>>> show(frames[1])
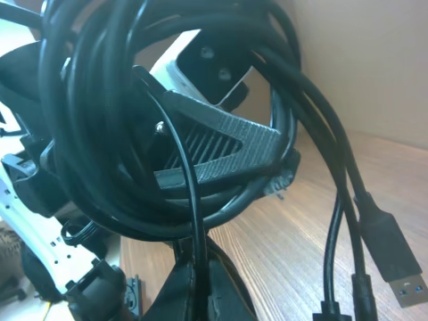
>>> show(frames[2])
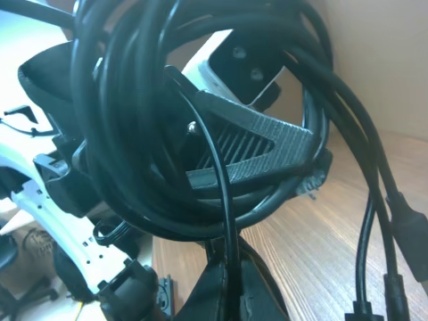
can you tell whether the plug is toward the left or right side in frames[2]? Right
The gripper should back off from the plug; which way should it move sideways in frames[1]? Left
